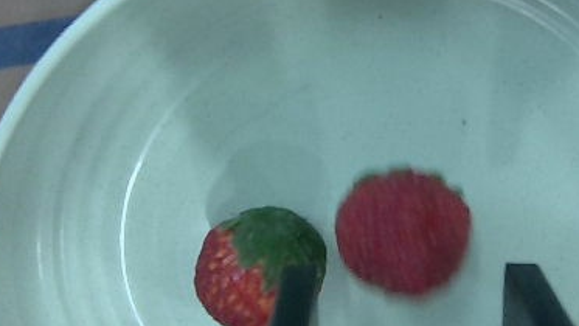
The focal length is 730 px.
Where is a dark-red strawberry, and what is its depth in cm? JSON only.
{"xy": [247, 250], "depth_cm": 16.9}
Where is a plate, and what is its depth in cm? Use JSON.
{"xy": [323, 41], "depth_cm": 17.2}
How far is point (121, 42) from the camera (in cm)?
15.4
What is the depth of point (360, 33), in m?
0.173
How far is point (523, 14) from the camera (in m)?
0.172
